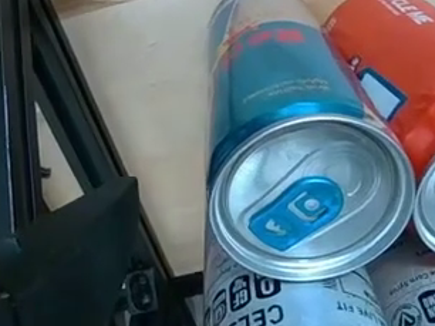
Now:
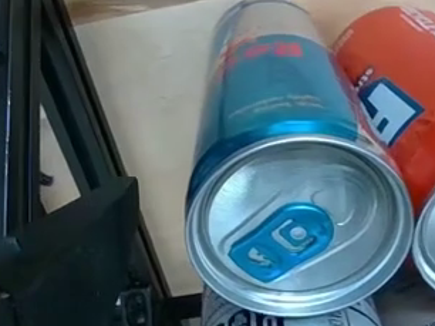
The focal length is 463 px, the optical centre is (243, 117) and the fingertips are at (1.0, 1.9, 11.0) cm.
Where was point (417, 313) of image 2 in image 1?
[404, 268]
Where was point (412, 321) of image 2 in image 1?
[400, 274]
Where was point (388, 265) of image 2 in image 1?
[393, 229]
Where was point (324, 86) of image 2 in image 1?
[326, 68]
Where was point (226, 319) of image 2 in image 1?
[227, 285]
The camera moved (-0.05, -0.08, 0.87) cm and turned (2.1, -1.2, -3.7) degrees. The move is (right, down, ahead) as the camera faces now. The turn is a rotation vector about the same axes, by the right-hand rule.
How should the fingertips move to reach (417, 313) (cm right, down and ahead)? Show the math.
Match in image 1: (404, 268)
Lens distortion: small
With the camera's turn undone = (404, 268) rotated by (-2.1, 1.2, 3.7) degrees = (406, 299)
Disparity in y = 299 − 313 = -14 px
Pixels from centre = 299 − 117 = 182 px
Depth = (focal length × move down − pixels from centre × move ahead) ÷ disparity = (463 × (-0.08) − 182 × 0.87) ÷ (-14) = (-37.04 − 158.34) ÷ (-14) = -195.38 ÷ (-14) = 14.0 cm
Right of the camera = (x − centre x) × depth ÷ focal length = (417 − 243) × 14.0 ÷ 463 = 5.3 cm
Down from the camera = (y − centre y) × depth ÷ focal length = (313 − 117) × 14.0 ÷ 463 = 5.9 cm
From the fingertips = (right, down, depth) − fingertips = (5.3, 5.9, 14.0) − (1.0, 1.9, 11.0) = (4.3, 4.0, 3.0) cm
Is that point where the fingertips would close? no
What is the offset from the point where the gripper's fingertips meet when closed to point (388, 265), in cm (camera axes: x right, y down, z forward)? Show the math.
Match in image 1: (393, 229)
Lens distortion: small
With the camera's turn undone = (393, 229) rotated by (-2.1, 1.2, 3.7) degrees = (397, 258)
Disparity in x = 397 − 388 = 9 px, too small to triangulate
Depth by eye ≈ 11.8 cm
Right of the camera = (x − centre x) × depth ÷ focal length = (388 − 243) × 11.8 ÷ 463 = 3.7 cm
Down from the camera = (y − centre y) × depth ÷ focal length = (265 − 117) × 11.8 ÷ 463 = 3.8 cm
From the fingertips = (right, down, depth) − fingertips = (3.7, 3.8, 11.8) − (1.0, 1.9, 11.0) = (2.7, 1.9, 0.8) cm
Is that point where the fingertips would close? no
